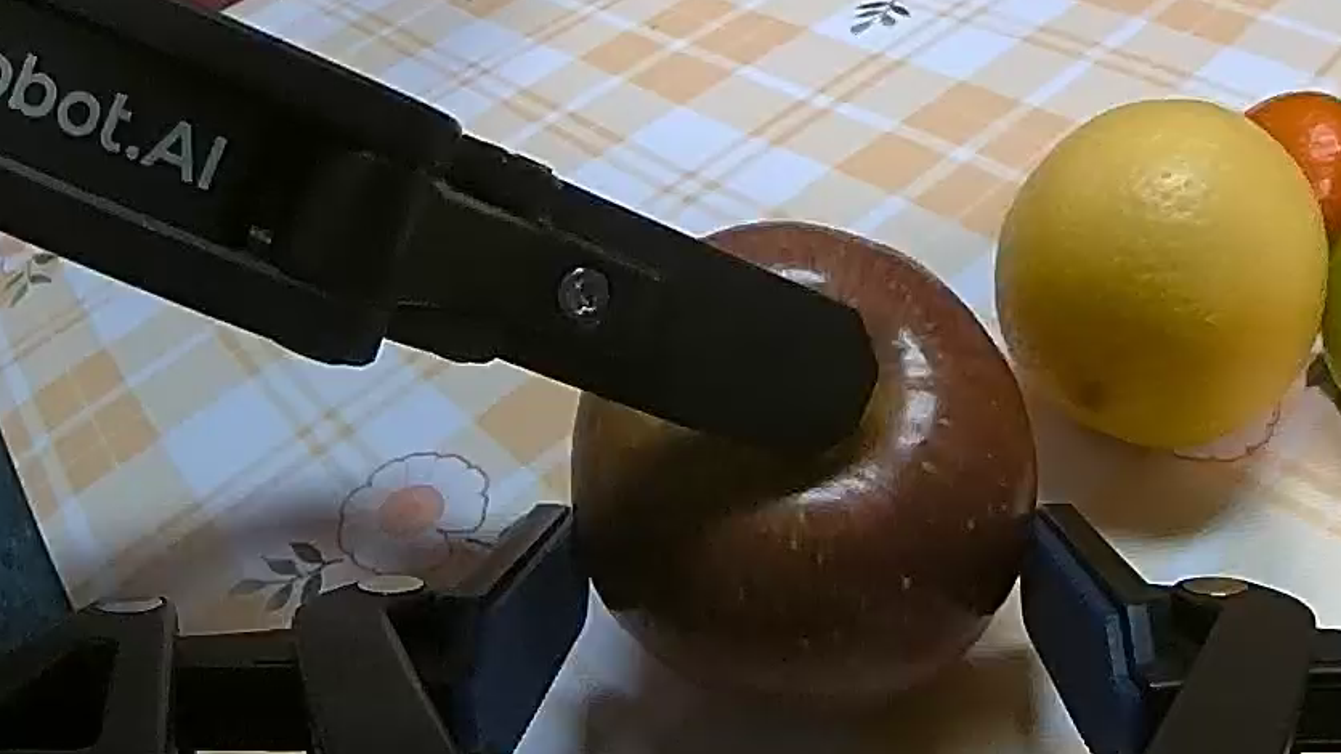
The lemon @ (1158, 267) is where the apple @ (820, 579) needs to go. Does it have to move closer to the camera or farther from the camera?

farther

Is the lemon positioned on the right or on the left of the apple, as seen in the image?

right

With fingers that open to 10 centimetres, is the lemon narrow enough for the gripper to close around it? Reply YES or NO.

YES

